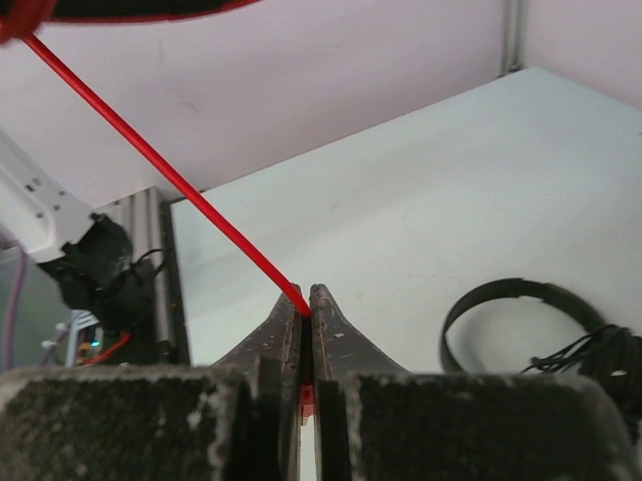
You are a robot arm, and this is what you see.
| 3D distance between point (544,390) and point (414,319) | 44 cm. |
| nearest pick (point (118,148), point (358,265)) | Point (358,265). |
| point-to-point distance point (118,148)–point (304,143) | 33 cm. |
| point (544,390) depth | 3 cm. |
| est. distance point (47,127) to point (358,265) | 54 cm. |
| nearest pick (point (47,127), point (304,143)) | Point (47,127). |
